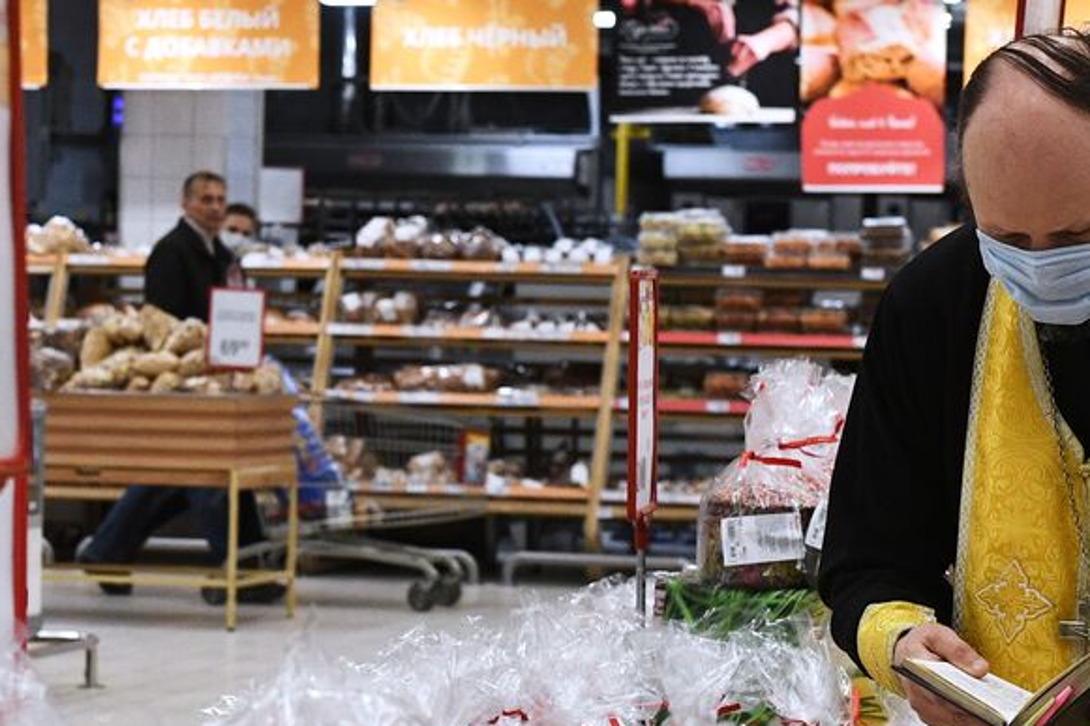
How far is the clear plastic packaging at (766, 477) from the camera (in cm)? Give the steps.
Edge pixels: (794, 359), (749, 588)
Actual span ≈ 36.3 cm
Apparent span = √((794 − 749)² + (588 − 359)²) = 233 px
Focal length ≈ 2590 px
Depth = focal length × actual span ÷ apparent span = 2590 × 36.3 ÷ 233 = 403.5 cm
